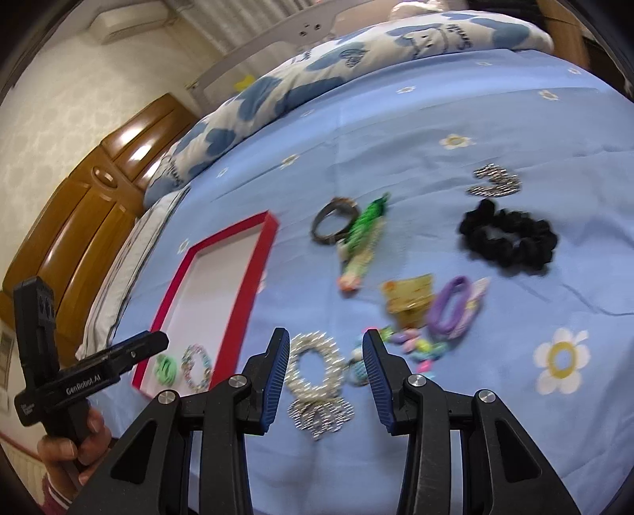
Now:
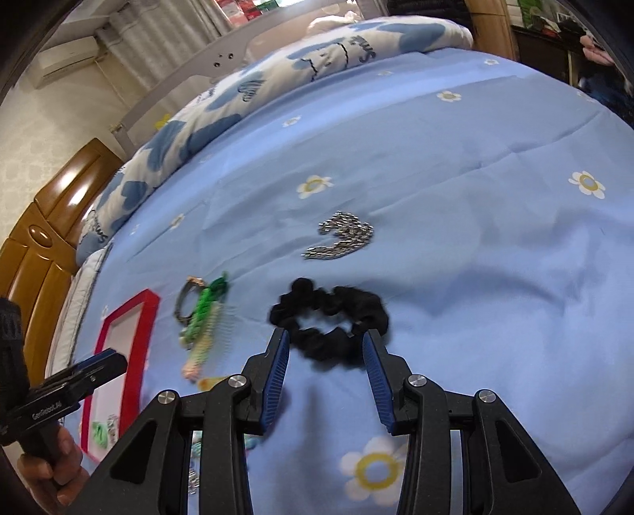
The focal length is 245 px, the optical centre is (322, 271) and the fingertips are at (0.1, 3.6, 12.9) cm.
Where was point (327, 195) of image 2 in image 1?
[473, 150]
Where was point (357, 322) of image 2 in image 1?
[537, 236]
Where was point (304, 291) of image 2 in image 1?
[488, 211]
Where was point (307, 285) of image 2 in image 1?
[489, 206]
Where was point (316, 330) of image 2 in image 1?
[506, 240]
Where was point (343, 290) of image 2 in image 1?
[520, 215]
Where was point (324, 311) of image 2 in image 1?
[504, 229]
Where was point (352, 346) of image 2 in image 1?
[539, 252]
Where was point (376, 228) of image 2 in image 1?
[523, 181]
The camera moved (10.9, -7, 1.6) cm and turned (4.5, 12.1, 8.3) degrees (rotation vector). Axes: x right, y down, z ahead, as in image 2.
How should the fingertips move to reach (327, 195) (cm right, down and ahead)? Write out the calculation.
Same point in image 1: (473, 150)
Lens distortion: too large to triangulate
Estimated depth ≈ 27.2 cm
Right of the camera ≈ 0.6 cm
Down from the camera ≈ -8.9 cm
From the fingertips = (right, down, depth) - fingertips = (0.6, -8.9, 27.2) - (0.1, 3.6, 12.9) = (0.5, -12.5, 14.3) cm
Between the fingers? no
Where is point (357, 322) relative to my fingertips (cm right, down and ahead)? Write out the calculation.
Same point in image 1: (537, 236)
Lens distortion: too large to triangulate
Estimated depth ≈ 15.3 cm
Right of the camera = (x - centre x) × depth / focal length = (357 - 322) × 15.3 / 245 = 2.2 cm
Down from the camera = (y - centre y) × depth / focal length = (322 - 271) × 15.3 / 245 = 3.2 cm
From the fingertips = (right, down, depth) - fingertips = (2.2, 3.2, 15.3) - (0.1, 3.6, 12.9) = (2.1, -0.4, 2.4) cm
Between the fingers? no
